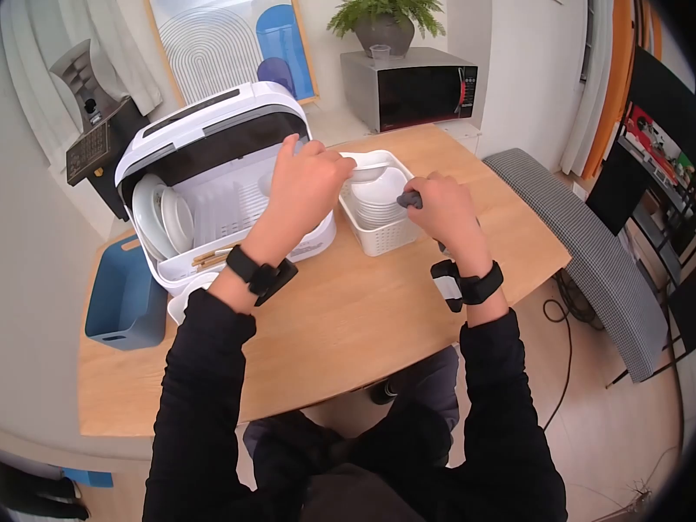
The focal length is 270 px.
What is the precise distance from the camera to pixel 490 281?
0.279m

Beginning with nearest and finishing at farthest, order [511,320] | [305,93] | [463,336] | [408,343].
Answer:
1. [511,320]
2. [463,336]
3. [408,343]
4. [305,93]

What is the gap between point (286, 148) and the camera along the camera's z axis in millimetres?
281

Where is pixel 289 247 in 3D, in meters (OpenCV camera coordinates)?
(-0.062, -0.014, 0.278)

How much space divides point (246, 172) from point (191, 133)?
260 millimetres

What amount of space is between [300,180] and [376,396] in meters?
1.046

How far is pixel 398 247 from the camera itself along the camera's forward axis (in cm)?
49.2

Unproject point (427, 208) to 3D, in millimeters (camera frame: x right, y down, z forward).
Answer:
(101, -66, 322)

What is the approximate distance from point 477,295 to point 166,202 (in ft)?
1.665

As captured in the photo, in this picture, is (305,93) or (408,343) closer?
(408,343)

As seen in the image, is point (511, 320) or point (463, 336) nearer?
point (511, 320)

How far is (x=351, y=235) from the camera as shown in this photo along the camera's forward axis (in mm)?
515

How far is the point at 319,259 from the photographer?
492 mm

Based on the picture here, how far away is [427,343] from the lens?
1.276ft

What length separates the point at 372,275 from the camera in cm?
46.8

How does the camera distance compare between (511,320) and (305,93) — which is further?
(305,93)

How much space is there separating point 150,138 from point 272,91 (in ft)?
0.713

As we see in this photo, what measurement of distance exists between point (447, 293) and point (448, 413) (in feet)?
1.199

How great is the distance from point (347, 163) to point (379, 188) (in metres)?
0.179

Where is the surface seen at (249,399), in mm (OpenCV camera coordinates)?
(-146, 214, 350)

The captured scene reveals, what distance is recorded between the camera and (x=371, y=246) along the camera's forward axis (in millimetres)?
465

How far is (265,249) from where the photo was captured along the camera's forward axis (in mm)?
263

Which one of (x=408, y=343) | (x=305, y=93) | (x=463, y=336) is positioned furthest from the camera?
(x=305, y=93)
